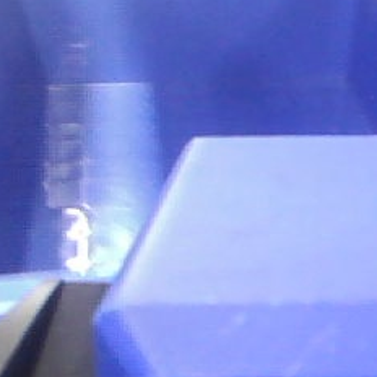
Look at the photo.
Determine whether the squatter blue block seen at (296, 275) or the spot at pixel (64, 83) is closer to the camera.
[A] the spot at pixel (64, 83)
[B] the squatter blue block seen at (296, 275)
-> B
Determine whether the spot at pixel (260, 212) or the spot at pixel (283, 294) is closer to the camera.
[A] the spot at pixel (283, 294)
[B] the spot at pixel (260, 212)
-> A
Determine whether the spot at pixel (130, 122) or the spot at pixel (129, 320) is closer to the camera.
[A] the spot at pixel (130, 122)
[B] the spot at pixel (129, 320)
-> B
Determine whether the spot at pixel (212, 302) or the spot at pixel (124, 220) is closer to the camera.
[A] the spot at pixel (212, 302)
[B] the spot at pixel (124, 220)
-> A
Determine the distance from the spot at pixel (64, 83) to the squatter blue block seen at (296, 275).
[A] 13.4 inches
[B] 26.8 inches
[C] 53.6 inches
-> B
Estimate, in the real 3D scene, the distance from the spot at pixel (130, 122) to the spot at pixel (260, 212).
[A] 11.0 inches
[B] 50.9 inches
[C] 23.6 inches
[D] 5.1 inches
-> C
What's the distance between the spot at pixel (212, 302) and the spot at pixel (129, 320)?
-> 0.4 inches
